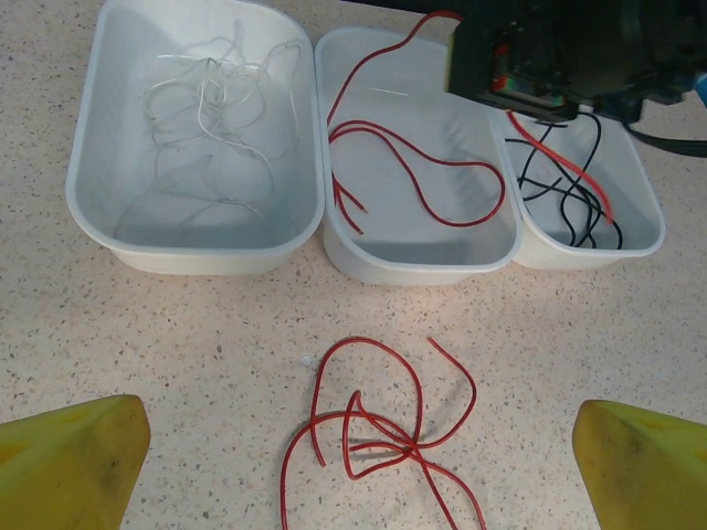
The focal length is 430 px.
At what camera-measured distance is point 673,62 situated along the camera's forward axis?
16.0 cm

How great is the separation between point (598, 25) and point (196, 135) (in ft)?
1.020

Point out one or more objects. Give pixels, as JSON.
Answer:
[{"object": "red cable", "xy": [442, 182]}]

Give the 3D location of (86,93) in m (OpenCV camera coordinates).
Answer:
(-0.181, -0.116, 0.288)

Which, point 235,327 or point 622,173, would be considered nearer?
point 235,327

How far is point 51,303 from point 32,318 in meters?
0.014

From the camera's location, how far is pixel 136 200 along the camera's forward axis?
33.5 cm

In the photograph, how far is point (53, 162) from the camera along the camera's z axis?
332 mm

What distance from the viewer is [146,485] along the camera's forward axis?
0.867 feet

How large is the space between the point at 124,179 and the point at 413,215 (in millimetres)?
247

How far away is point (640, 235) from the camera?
412 mm

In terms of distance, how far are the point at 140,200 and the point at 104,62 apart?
0.338 feet

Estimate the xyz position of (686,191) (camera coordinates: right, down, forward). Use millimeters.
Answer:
(423, -92, 540)

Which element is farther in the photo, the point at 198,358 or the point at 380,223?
the point at 380,223

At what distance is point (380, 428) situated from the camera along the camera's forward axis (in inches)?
12.40

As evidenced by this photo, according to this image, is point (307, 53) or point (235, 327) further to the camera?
point (307, 53)

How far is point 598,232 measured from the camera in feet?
1.483

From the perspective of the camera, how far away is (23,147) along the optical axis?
33.0 centimetres
